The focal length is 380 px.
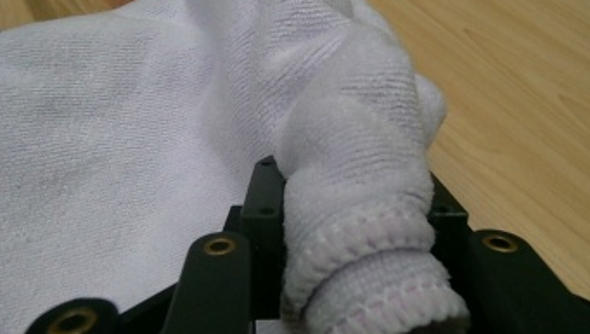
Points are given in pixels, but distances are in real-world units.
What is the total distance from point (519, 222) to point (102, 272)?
0.177 m

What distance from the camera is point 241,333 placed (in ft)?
0.167

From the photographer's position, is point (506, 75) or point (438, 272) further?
point (506, 75)

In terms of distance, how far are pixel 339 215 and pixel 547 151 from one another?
0.181 meters

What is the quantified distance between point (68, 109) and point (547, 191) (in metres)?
0.214

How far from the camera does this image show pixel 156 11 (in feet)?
0.504

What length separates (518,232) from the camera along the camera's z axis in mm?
174

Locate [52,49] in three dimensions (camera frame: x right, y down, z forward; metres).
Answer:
(-0.082, -0.040, 0.128)

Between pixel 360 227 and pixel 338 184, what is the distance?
0.012 m

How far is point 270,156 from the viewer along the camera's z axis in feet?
0.347

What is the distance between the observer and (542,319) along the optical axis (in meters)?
0.052

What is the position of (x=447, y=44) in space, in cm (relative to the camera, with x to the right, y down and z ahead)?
(10.1, -8.2, 24.5)

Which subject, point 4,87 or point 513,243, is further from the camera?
point 4,87

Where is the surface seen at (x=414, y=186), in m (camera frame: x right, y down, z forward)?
(0.023, 0.004, 0.073)

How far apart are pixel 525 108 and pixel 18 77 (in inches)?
9.51

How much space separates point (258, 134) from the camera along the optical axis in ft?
0.355

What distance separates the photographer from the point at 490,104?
0.708 feet

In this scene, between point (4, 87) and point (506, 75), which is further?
point (506, 75)

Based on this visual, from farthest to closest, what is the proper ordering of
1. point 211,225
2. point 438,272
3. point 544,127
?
point 544,127
point 211,225
point 438,272

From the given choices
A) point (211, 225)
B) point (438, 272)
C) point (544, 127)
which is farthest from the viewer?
point (544, 127)

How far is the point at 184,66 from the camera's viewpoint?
0.471 ft

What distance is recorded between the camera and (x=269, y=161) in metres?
0.102

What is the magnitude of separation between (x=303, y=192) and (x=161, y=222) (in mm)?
67
